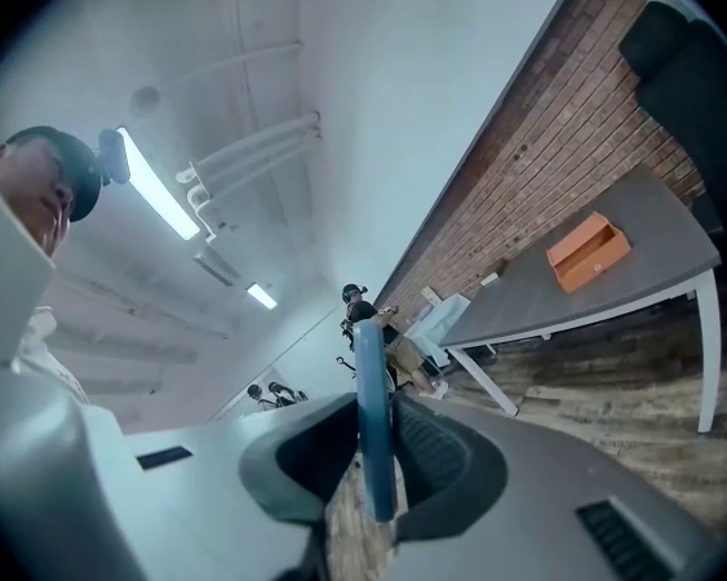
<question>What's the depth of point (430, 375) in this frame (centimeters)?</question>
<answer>217 centimeters</answer>
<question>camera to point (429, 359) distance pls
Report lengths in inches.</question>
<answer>81 inches</answer>
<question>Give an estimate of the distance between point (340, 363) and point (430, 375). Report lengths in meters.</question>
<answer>2.43 meters</answer>
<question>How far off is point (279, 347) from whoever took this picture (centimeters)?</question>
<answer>429 centimeters</answer>
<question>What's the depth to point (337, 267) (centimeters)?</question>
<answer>373 centimeters</answer>
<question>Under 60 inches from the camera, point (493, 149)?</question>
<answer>yes</answer>
